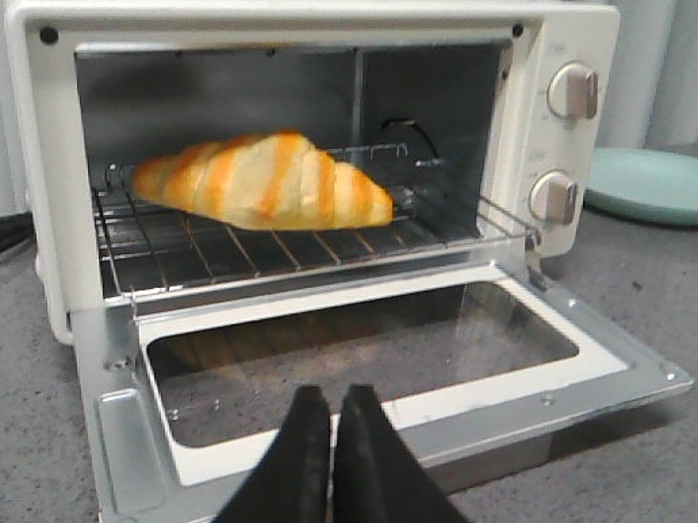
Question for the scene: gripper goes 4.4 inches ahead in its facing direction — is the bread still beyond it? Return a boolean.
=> true
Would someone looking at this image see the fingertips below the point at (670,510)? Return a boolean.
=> False.
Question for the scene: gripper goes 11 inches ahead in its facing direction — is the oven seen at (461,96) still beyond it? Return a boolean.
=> true
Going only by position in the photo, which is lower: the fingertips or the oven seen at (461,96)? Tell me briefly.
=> The fingertips are lower in the photo.
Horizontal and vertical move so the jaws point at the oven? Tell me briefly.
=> About 3.7 inches to the right and 0.2 inches up.
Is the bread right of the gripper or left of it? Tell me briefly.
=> Left!
